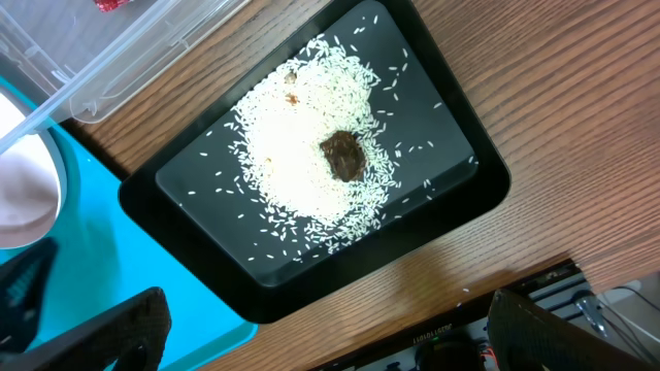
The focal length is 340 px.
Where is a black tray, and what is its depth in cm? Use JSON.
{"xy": [266, 288], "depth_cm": 35.6}
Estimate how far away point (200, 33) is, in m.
0.252
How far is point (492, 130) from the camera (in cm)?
27.0
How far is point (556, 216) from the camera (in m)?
0.300
